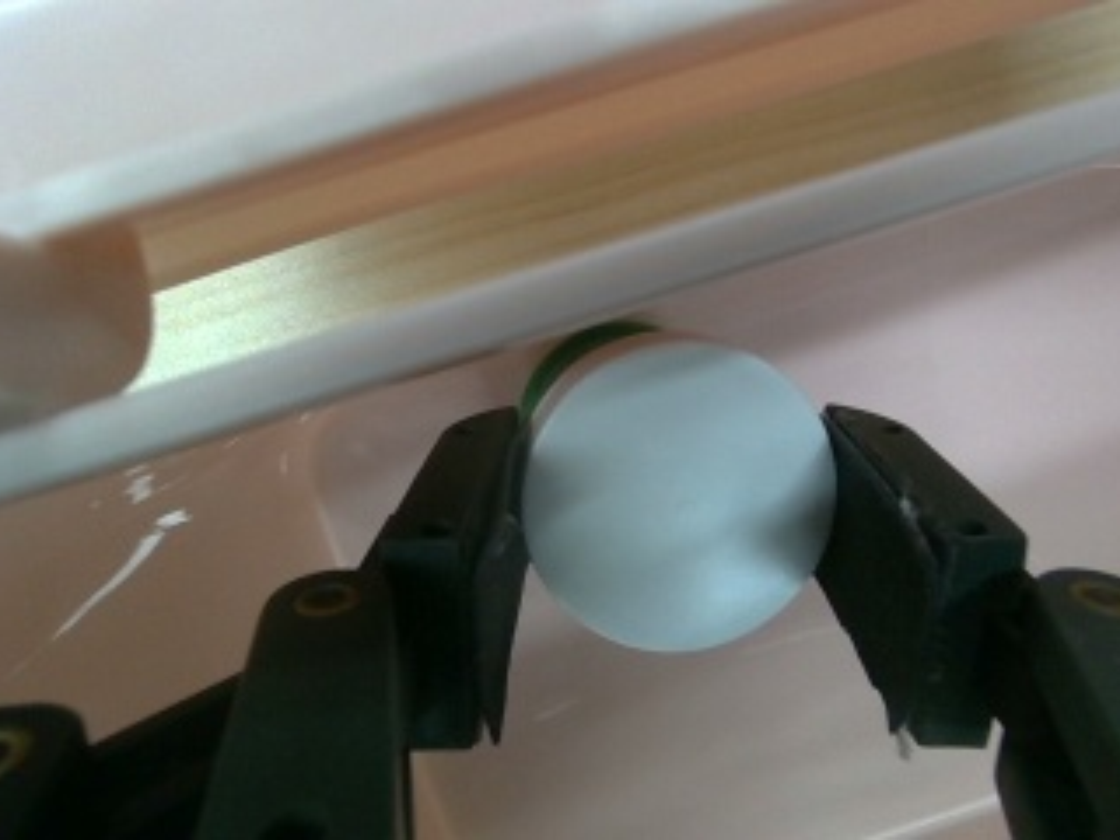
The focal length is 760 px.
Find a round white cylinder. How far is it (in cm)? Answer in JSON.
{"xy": [680, 526], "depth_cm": 9.3}
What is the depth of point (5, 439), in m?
0.035
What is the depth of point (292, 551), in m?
0.163
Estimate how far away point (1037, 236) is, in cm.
16.2
